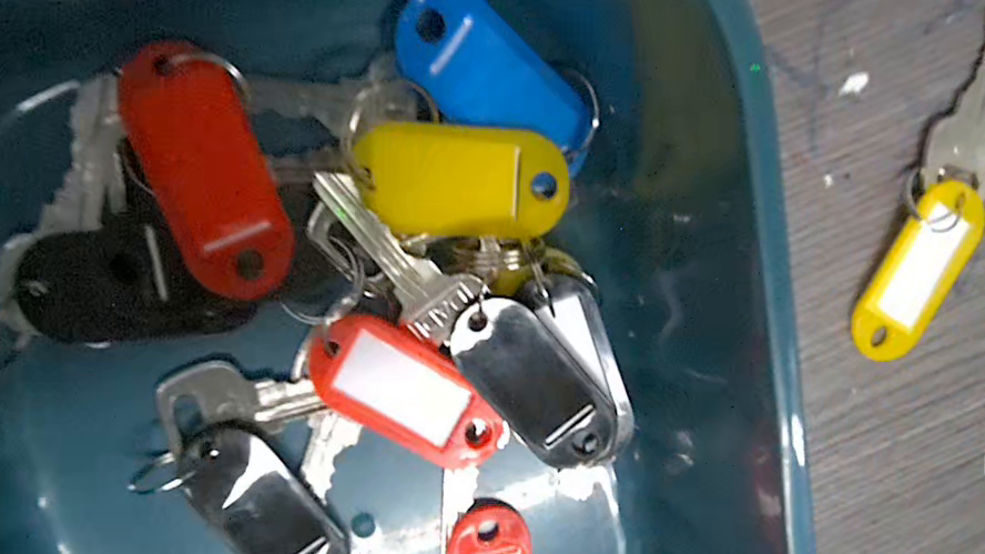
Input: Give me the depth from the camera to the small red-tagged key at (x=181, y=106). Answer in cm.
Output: ~14.4 cm
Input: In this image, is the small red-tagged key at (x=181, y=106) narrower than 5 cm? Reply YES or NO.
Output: YES
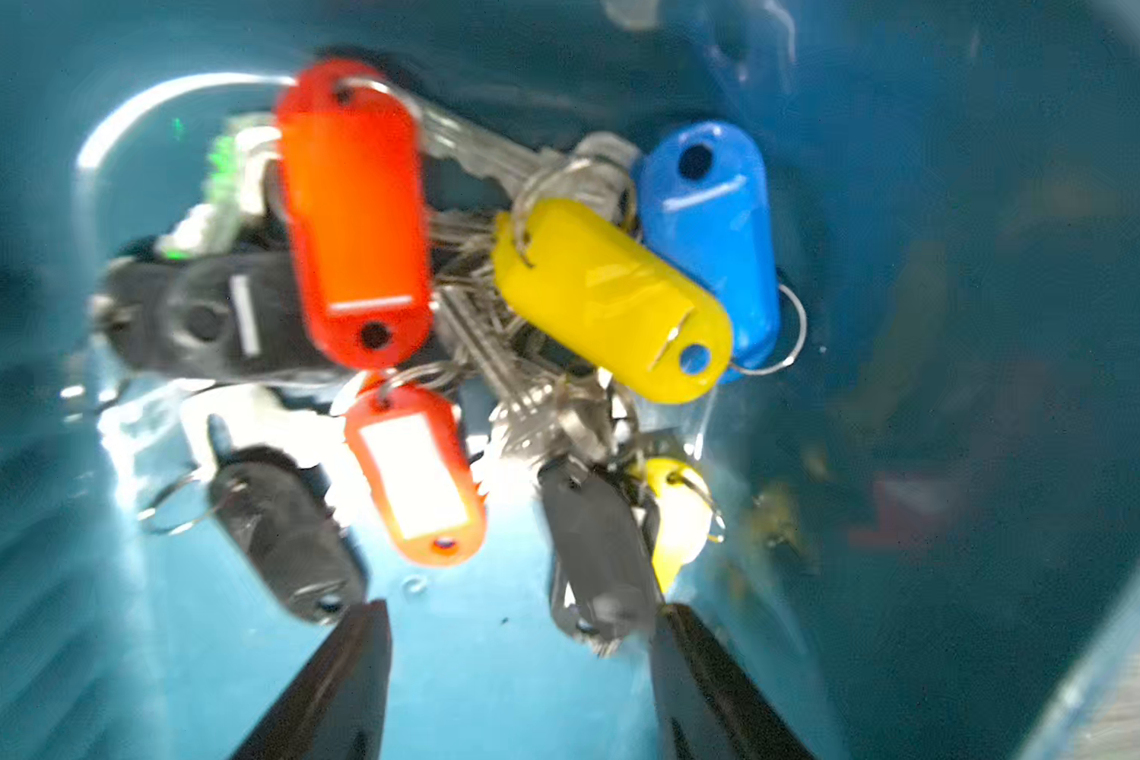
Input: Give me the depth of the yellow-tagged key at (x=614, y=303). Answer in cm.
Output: ~9.1 cm
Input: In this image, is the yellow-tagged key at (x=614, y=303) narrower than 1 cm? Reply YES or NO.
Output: NO
